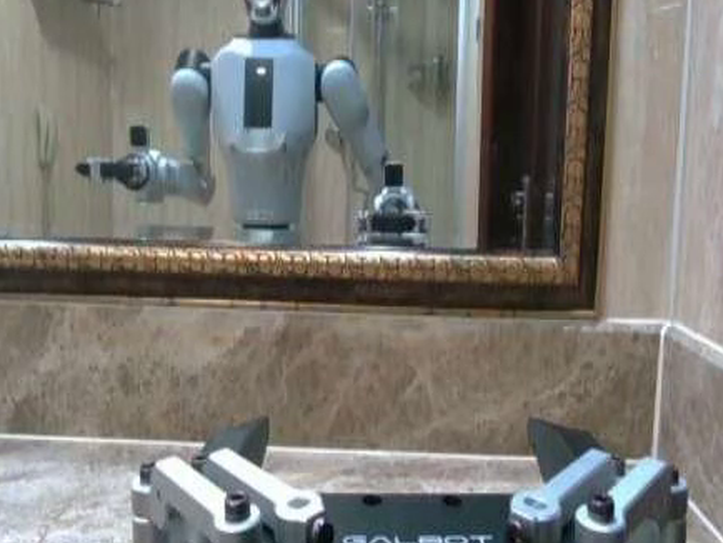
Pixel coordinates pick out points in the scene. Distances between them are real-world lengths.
- Euclidean point (693,270)–point (388,295): 322 mm
- range to point (710,132): 517 mm
- point (388,295) range from camera: 626 mm
- point (124,367) camera depth: 644 mm
